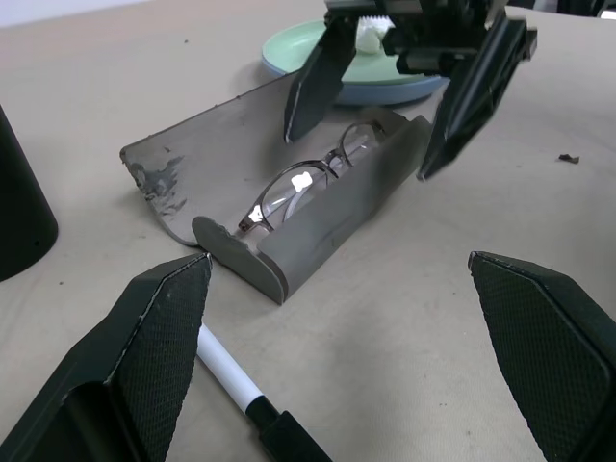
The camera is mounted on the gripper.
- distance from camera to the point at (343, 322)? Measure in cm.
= 17.3
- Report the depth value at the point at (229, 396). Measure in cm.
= 14.9
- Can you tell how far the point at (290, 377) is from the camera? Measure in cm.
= 15.4
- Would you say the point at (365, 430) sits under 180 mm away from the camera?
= Yes.
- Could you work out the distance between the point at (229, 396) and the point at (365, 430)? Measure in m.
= 0.053
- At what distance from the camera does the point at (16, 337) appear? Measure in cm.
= 17.1
